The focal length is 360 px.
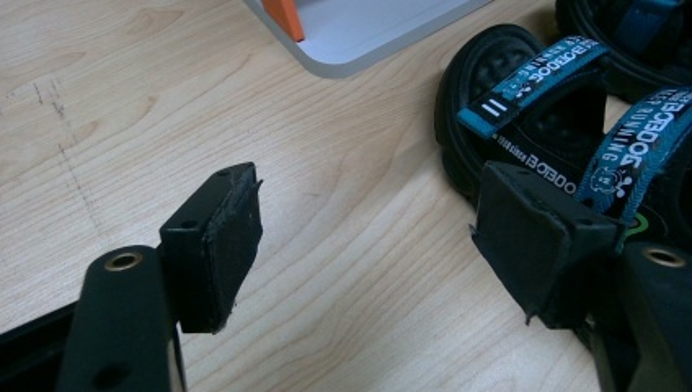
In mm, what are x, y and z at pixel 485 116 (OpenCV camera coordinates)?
(60, -34, 153)

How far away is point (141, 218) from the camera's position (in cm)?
17.5

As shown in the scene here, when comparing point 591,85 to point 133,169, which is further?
point 133,169

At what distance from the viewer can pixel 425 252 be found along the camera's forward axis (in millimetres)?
176

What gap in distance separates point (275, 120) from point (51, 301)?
0.449ft

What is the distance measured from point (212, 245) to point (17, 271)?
0.500ft

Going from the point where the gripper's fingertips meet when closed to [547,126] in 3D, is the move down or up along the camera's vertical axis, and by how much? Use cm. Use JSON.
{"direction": "up", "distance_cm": 2.6}

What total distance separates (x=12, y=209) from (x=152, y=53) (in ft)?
0.385

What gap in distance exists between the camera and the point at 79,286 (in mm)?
159

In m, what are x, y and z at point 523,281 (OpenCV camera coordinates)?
(0.042, 0.020, 0.084)

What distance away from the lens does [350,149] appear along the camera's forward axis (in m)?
0.200

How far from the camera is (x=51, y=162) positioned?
7.30 inches

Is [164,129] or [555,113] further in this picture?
[164,129]

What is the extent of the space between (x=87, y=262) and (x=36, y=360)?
0.124 meters

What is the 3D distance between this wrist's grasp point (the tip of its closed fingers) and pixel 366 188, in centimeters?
8.2

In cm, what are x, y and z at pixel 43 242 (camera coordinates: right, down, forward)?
(-14.4, 2.2, 16.7)

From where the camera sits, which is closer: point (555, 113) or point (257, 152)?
point (555, 113)

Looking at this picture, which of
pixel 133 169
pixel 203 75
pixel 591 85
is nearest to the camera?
pixel 591 85

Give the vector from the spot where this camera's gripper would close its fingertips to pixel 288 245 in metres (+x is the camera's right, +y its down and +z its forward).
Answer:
(-0.033, 0.029, 0.066)

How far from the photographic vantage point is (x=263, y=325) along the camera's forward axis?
6.16 inches

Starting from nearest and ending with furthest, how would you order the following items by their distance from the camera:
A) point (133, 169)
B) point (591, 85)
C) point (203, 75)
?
point (591, 85)
point (133, 169)
point (203, 75)

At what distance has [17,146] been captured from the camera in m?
0.188

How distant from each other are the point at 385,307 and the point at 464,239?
0.177ft

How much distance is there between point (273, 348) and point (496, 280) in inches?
4.31

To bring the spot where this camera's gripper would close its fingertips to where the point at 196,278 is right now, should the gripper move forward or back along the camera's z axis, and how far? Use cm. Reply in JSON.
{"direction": "back", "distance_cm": 3.4}

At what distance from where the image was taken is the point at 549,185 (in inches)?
3.48

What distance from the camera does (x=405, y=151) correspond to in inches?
7.94
